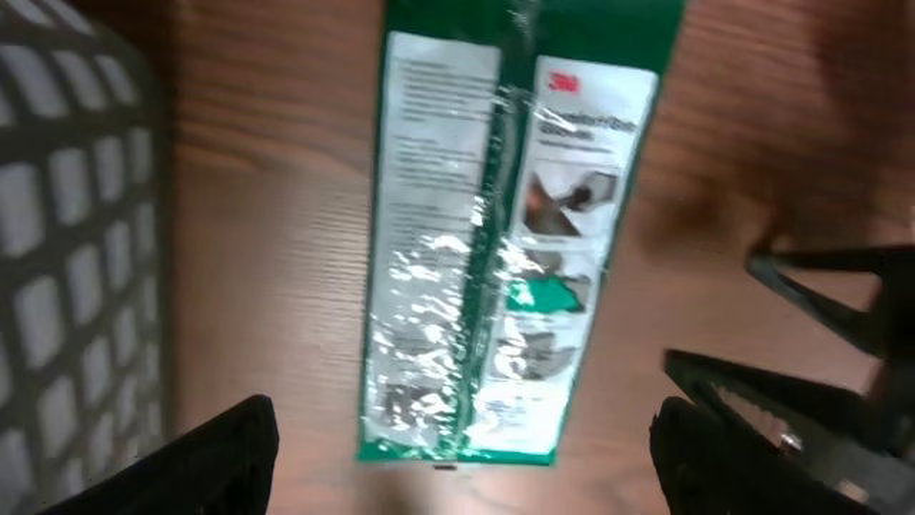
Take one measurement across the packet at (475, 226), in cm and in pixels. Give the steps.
Physical size: about 13.2 cm
Opposite edges: (374, 221), (613, 235)
Apparent size = sqrt((613 - 374)^2 + (235 - 221)^2) = 239 px
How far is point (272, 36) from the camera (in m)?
0.214
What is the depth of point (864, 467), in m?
0.170
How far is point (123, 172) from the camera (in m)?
0.170
